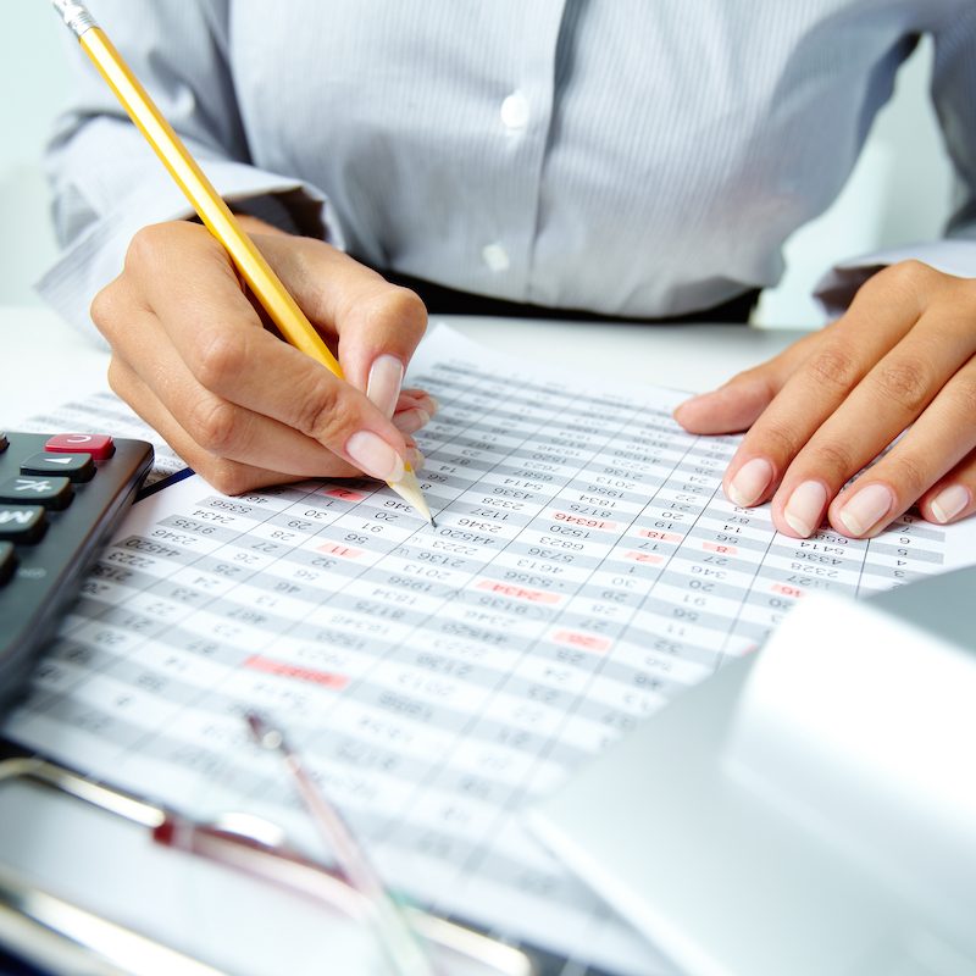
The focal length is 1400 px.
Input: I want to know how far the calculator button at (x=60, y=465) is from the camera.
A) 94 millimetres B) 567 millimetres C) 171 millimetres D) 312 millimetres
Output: D
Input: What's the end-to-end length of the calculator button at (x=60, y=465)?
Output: 16 millimetres
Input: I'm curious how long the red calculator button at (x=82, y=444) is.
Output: 16 millimetres
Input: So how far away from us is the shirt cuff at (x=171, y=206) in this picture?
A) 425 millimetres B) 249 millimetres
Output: A
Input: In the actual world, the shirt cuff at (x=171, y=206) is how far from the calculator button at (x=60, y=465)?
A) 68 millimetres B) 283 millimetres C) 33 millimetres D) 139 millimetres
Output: D
